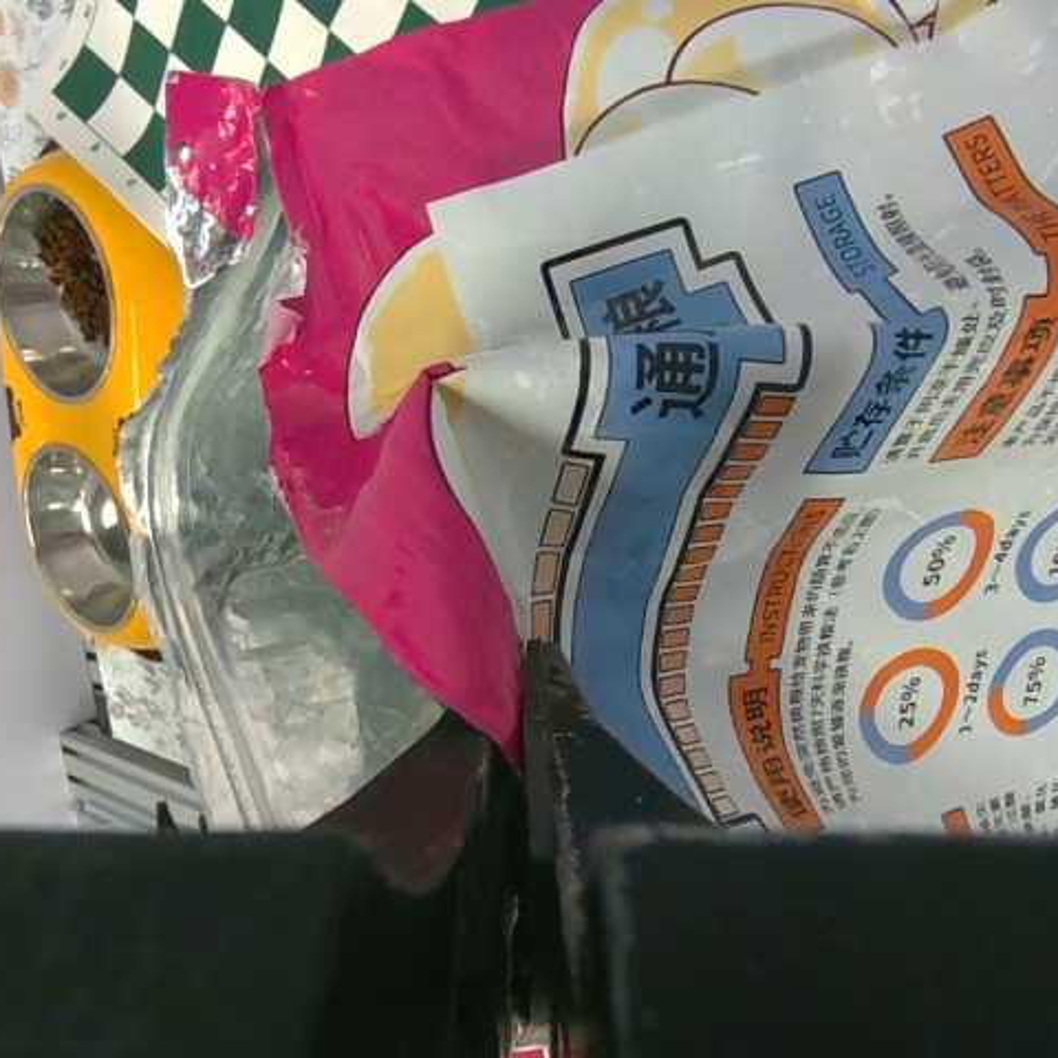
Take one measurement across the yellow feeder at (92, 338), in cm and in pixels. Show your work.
True span: about 32.4 cm
Edges: (79, 166), (116, 645)
Span in the image = sqrt((116 - 79)^2 + (645 - 166)^2) = 480 px
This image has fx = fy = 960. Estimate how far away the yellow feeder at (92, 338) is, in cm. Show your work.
Depth = focal length * true span / span in the image = 960 * 32.4 / 480 = 64.8 cm
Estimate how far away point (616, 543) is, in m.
0.148
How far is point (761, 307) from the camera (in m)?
0.154
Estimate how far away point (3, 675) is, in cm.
83.1
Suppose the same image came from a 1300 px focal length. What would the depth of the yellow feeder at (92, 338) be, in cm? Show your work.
Depth = focal length * true span / span in the image = 1300 * 32.4 / 480 = 87.8 cm
